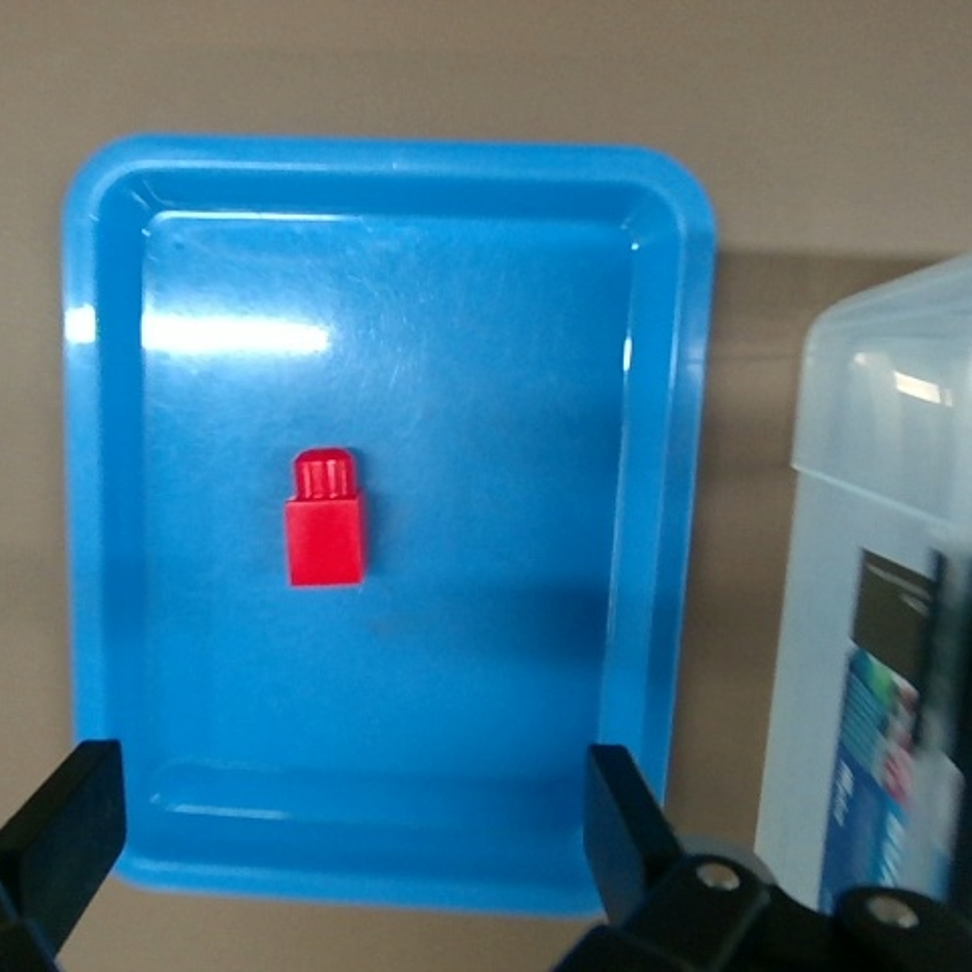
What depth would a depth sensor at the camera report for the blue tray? 35.3 cm from the camera.
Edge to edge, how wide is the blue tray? Best guess: 26.7 cm.
